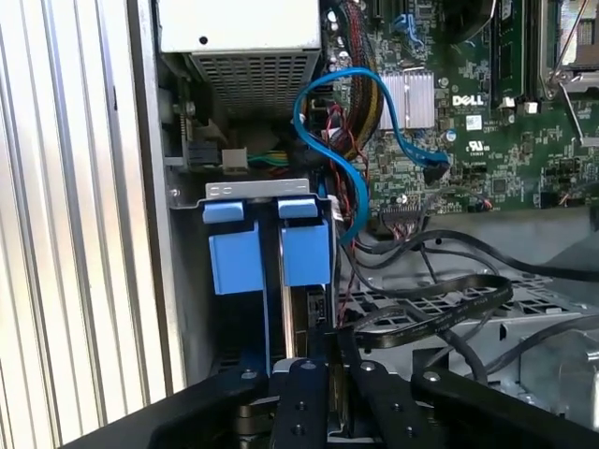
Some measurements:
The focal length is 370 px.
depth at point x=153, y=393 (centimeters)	31.8
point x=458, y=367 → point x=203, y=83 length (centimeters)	22.7
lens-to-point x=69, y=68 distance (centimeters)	28.8
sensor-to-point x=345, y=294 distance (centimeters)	29.7
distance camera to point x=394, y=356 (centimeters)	23.4
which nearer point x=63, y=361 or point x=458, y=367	point x=458, y=367
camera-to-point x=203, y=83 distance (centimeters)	18.3
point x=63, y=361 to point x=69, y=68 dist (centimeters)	23.9
